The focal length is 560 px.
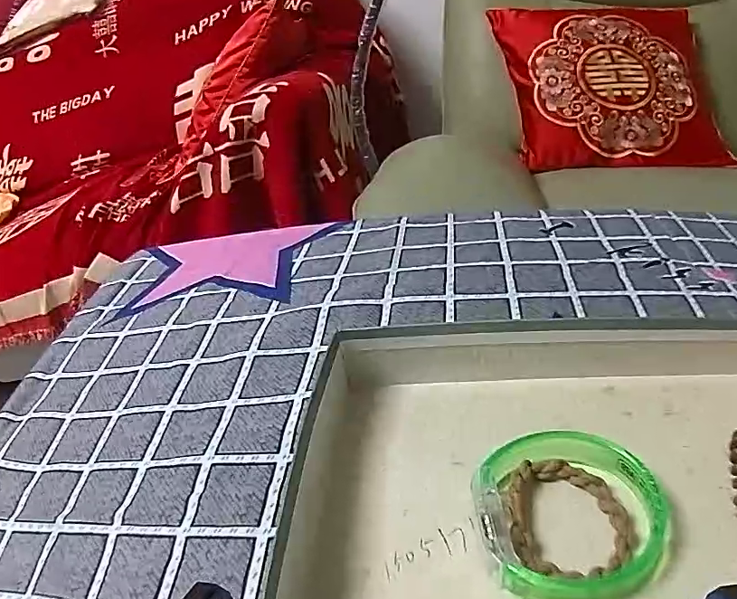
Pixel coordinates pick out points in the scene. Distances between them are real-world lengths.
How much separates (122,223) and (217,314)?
68.8 centimetres

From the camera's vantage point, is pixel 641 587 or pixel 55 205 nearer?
pixel 641 587

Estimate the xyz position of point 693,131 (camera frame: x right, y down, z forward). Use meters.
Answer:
(0.558, -0.336, 0.861)

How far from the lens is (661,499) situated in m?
0.176

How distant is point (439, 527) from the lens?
20.1 cm

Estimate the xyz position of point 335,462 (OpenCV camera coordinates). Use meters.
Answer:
(-0.015, 0.069, 0.233)

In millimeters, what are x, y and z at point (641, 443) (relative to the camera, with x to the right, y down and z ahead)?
(120, 61, 219)

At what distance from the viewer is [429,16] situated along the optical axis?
1.421 metres

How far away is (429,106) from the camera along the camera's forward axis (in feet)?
4.948

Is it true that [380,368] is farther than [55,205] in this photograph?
No

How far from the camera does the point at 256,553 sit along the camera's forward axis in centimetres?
20.8

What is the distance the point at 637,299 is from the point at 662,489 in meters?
0.162

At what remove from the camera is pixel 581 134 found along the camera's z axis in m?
0.892

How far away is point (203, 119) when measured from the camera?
99.9cm

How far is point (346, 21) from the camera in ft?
4.528

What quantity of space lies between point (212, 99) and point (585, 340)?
0.947 meters

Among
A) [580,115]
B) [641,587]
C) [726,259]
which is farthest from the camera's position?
[580,115]

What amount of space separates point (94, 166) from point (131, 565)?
4.906 ft

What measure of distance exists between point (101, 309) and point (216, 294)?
110 millimetres

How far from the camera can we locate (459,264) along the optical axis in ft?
1.272

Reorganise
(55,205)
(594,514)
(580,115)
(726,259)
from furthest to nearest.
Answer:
(55,205), (580,115), (726,259), (594,514)

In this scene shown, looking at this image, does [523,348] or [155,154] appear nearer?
[523,348]

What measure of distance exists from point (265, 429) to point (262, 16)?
35.84 inches
